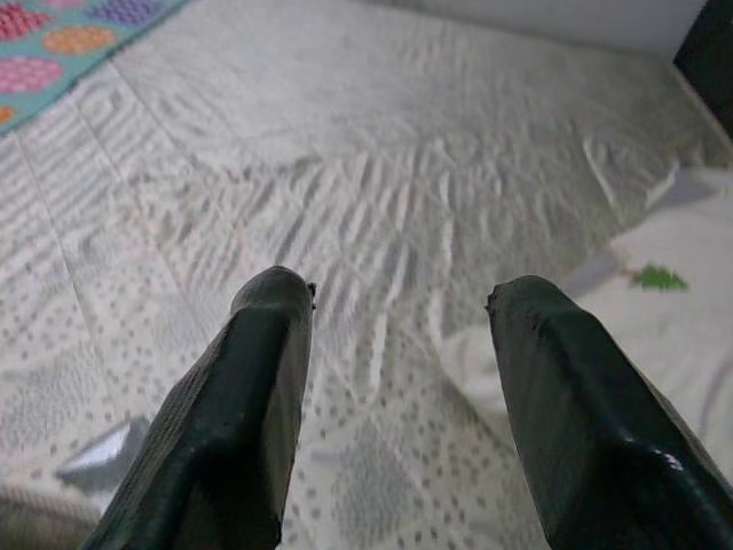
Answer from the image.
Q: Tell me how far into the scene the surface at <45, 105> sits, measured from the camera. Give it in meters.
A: 0.754 m
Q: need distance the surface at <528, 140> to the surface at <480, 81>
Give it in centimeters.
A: 23.2 cm
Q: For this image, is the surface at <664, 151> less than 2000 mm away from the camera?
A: yes
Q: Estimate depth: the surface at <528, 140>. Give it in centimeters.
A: 86.4 cm
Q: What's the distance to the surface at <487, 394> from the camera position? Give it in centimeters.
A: 41.6 cm
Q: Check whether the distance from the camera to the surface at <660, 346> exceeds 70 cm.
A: no
